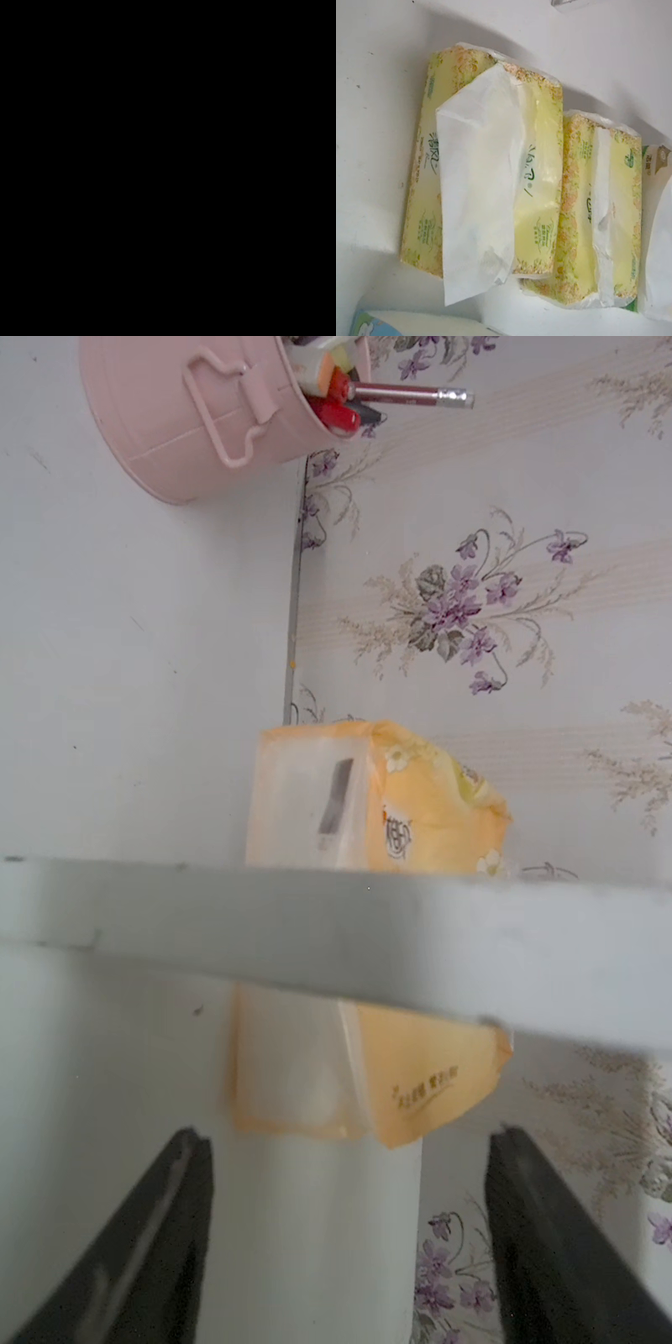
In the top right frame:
Query: Roughly how far is point <505, 16> from the yellow packs located at <544, 177> in the actual scene? Use a full sentence.
Result: The yellow packs located at <544, 177> lies at a distance from point <505, 16> of about 4.9 in.
Query: If you measured straight from point <466, 5> to point <566, 260> with a ruler, what would you get? Use a full sentence.
Result: The real-world distance between point <466, 5> and point <566, 260> is approximately 7.2 in.
Query: In this image, which is closer: point <390, 224> or point <505, 16>? Use a full sentence.
Result: Measured from the camera, the closer of point <390, 224> and point <505, 16> is point <390, 224>.
Query: Estimate the distance that separates point <601, 255> and point <390, 224>. Use a full sentence.
Result: In the real scene, point <601, 255> and point <390, 224> are separated by 5.9 in, point to point.
Query: Determine whether point <566, 260> is positioned at a distance of less than 6 in from the camera. Return a boolean.
Result: False
Query: Tell me whether point <587, 238> is closer to the camera than point <356, 234>. Return a boolean.
Result: False
Query: depth of the yellow packs located at <544, 177>
Use a full sentence.
Result: The z-distance from the camera to the yellow packs located at <544, 177> is 11.4 in.
